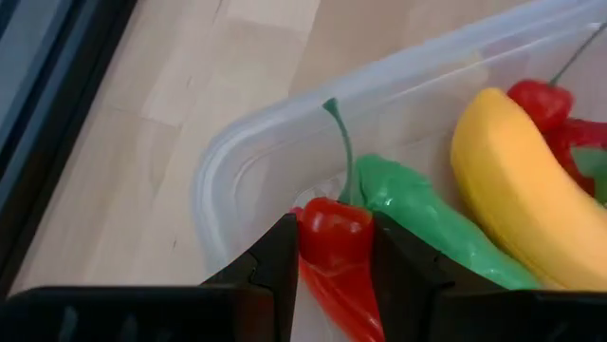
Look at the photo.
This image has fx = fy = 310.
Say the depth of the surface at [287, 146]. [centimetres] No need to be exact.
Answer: 15
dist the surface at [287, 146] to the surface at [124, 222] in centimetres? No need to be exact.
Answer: 9
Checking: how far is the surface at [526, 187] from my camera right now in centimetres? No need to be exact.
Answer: 10
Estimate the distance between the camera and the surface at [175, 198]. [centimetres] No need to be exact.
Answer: 15
